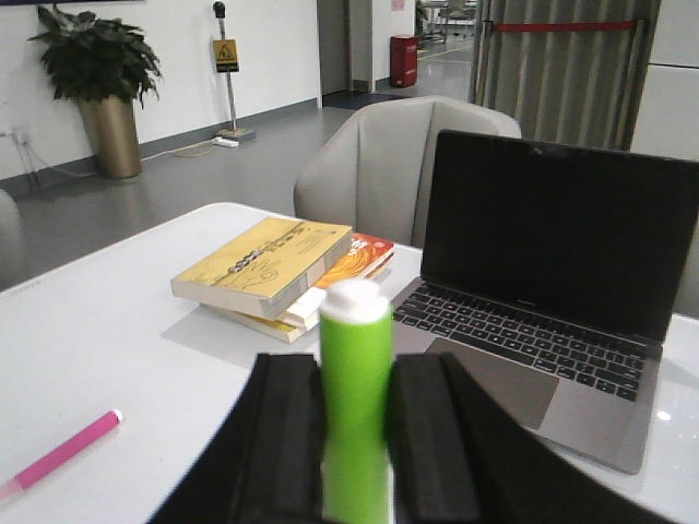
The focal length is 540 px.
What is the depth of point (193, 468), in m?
0.08
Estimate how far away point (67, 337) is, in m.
0.65
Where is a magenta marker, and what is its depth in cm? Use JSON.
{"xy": [23, 480], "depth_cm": 44.5}
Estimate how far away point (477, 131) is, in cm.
106.1
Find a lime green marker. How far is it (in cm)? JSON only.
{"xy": [355, 313], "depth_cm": 10.0}
